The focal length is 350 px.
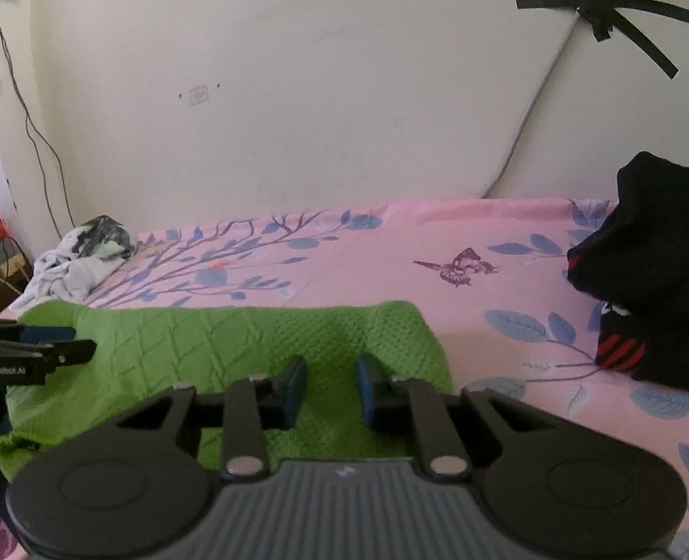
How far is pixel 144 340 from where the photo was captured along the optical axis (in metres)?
0.195

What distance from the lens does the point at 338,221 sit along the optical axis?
1.482 ft

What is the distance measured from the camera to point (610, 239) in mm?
161

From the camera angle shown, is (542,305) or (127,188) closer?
(542,305)

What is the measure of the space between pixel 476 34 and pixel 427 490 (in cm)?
39.5

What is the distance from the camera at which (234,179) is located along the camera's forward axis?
487 millimetres

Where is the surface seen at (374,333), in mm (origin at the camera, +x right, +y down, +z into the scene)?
(14, 24, 154)

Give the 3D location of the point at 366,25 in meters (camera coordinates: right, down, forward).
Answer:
(0.024, -0.289, 0.312)

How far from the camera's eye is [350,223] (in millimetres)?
441

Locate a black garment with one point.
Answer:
(650,273)

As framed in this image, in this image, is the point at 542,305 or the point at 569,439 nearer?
the point at 569,439

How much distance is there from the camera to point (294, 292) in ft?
1.020

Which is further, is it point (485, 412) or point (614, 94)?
point (614, 94)

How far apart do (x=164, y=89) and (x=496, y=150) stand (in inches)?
19.60

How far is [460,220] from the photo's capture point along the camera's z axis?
38.0 centimetres

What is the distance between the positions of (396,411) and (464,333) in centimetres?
14.5

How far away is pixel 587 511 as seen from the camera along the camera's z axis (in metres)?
0.035
